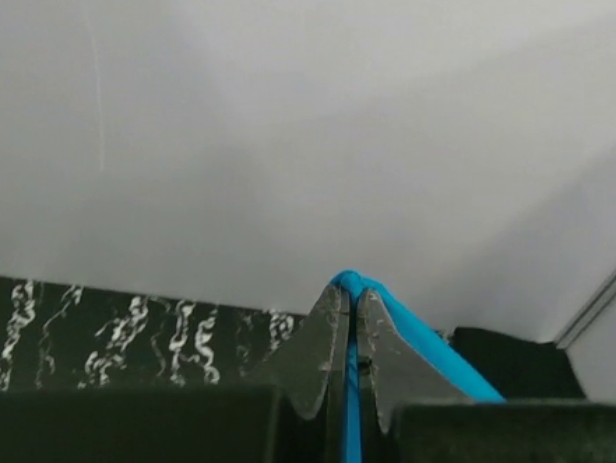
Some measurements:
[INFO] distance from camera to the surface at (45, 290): 0.87 m
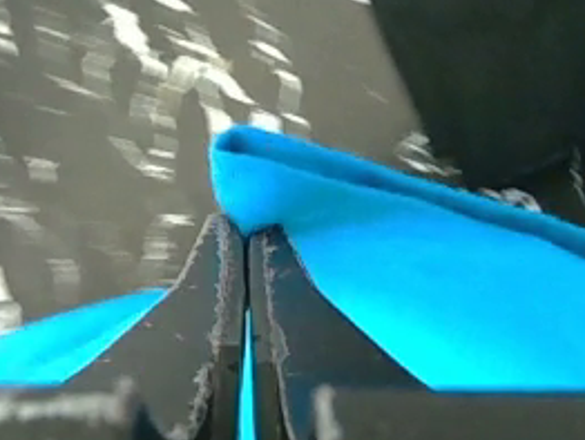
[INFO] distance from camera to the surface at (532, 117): 0.36 m
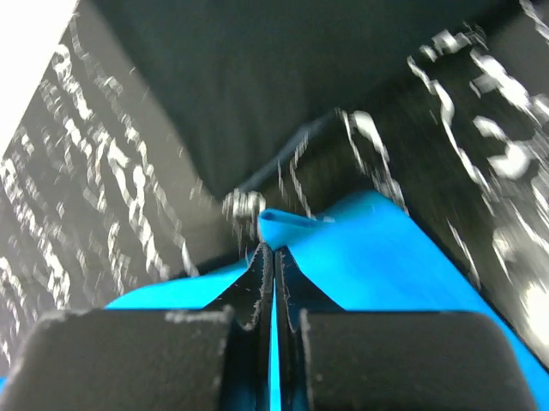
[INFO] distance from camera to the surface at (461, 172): 0.19 m
